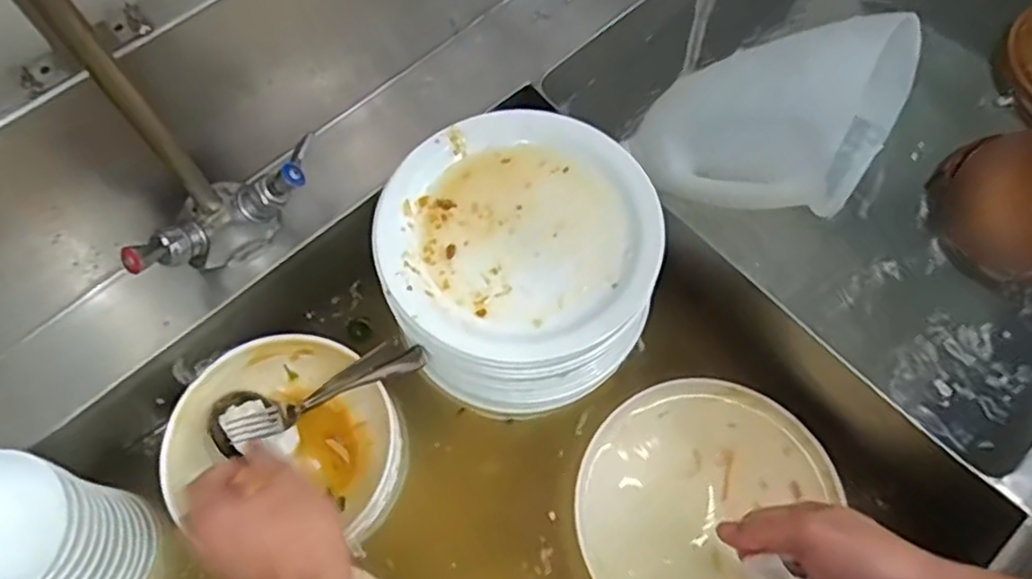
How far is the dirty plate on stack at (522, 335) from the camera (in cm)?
58.3
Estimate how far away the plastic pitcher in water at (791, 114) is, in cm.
64.8
